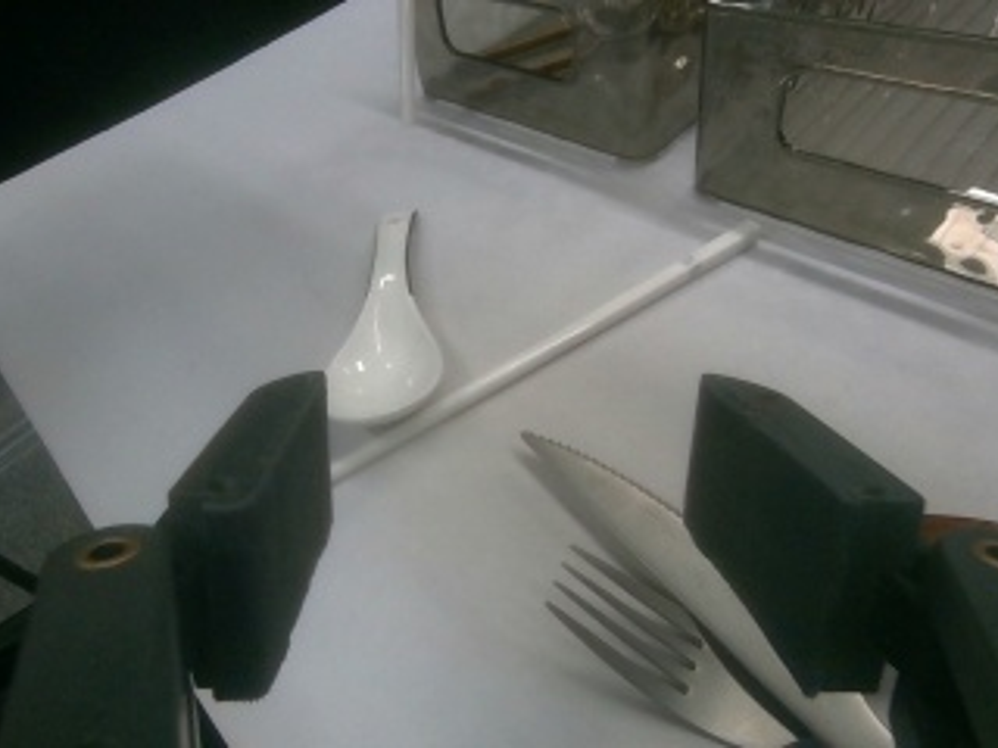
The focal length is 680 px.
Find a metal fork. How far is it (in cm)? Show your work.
Position in the image: (684, 680)
Edges: (644, 694), (696, 628)
Apparent span = √((696 − 644)² + (694 − 628)²) = 84 px
True span ≈ 2.0 cm
Depth = focal length × true span / apparent span = 680 × 2.0 / 84 = 16.2 cm
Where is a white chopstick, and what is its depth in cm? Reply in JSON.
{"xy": [737, 241], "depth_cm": 25.0}
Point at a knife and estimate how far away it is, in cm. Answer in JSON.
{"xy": [640, 522], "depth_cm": 18.2}
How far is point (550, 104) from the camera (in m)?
0.311
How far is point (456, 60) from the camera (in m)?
0.339
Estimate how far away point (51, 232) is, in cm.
36.0
